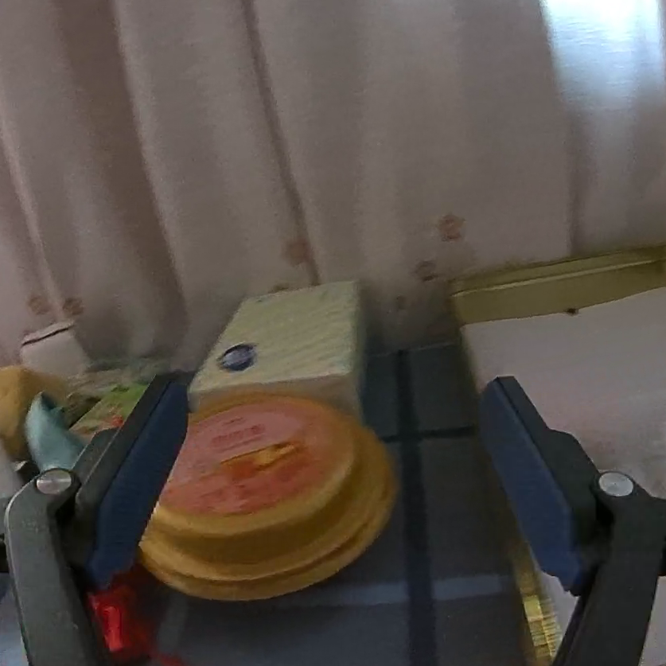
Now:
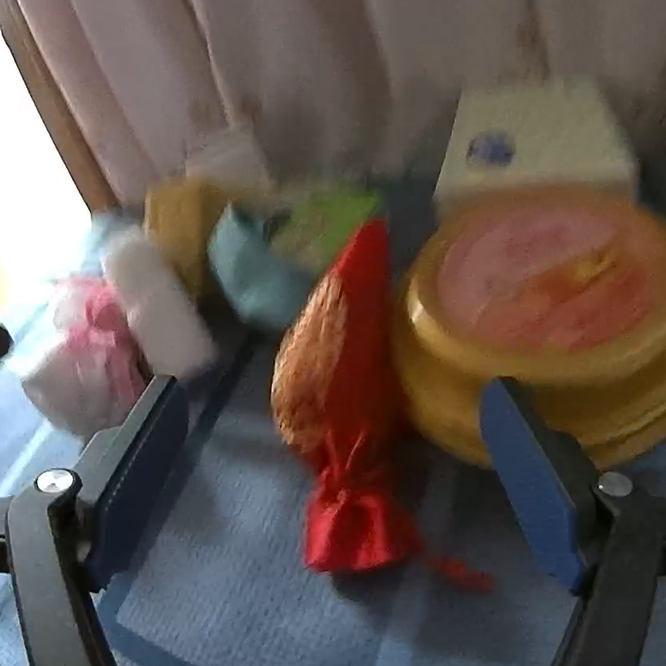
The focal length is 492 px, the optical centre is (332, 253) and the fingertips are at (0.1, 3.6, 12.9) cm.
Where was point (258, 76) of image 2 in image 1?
[78, 281]
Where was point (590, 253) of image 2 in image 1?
[273, 445]
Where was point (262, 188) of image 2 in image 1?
[77, 380]
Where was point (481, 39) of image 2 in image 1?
[256, 256]
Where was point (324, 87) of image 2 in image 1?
[132, 294]
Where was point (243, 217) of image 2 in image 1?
[47, 405]
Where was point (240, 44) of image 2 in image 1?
[65, 252]
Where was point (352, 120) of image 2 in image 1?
[156, 325]
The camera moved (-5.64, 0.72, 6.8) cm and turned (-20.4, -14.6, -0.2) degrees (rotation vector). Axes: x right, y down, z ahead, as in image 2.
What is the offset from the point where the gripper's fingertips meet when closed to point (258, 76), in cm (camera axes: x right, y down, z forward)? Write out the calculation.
In image 1: (78, 281)
Lens distortion: too large to triangulate
Depth: about 29.9 cm
Right of the camera: about -4.8 cm
Down from the camera: about -11.4 cm
From the fingertips = (right, down, depth) - fingertips = (-4.8, -11.4, 29.9) - (0.1, 3.6, 12.9) = (-4.9, -15.0, 17.0) cm
If I closed now, would that point be between the fingertips? no
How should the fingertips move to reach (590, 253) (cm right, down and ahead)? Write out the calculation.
In image 1: (273, 445)
Lens distortion: too large to triangulate
Depth: about 14.7 cm
Right of the camera: about 8.5 cm
Down from the camera: about 0.0 cm
From the fingertips = (right, down, depth) - fingertips = (8.5, 0.0, 14.7) - (0.1, 3.6, 12.9) = (8.4, -3.6, 1.8) cm
If I closed now, would that point be between the fingertips? no
